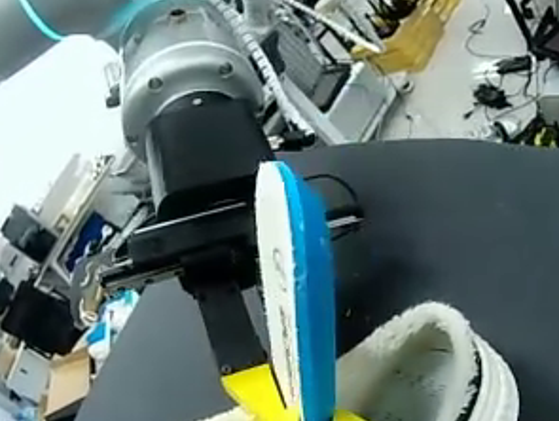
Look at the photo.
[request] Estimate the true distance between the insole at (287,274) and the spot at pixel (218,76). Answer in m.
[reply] About 0.17 m
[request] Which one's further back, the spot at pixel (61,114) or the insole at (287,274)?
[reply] The spot at pixel (61,114)
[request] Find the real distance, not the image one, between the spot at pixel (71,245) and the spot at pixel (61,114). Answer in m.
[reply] About 1.48 m
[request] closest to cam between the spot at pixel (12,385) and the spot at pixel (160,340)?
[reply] The spot at pixel (160,340)
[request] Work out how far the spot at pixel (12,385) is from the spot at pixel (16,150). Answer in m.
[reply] About 2.50 m
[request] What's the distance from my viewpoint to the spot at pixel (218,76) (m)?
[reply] About 0.23 m
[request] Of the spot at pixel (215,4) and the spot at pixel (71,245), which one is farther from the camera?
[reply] The spot at pixel (71,245)
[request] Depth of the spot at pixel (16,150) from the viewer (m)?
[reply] About 3.81 m
